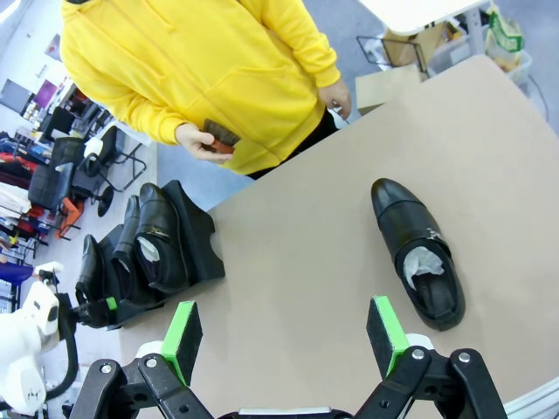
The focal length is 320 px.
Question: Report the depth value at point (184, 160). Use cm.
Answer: Around 252.9 centimeters.

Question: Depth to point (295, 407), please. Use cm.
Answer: Somewhere near 50.5 centimeters.

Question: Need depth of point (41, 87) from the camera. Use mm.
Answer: 3050 millimeters.

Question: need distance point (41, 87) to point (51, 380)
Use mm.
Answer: Estimated: 3718 millimeters.

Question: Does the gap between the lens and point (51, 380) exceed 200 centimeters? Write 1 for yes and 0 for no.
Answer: 1

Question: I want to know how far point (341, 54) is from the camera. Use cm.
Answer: It's roughly 196.1 centimeters from the lens.

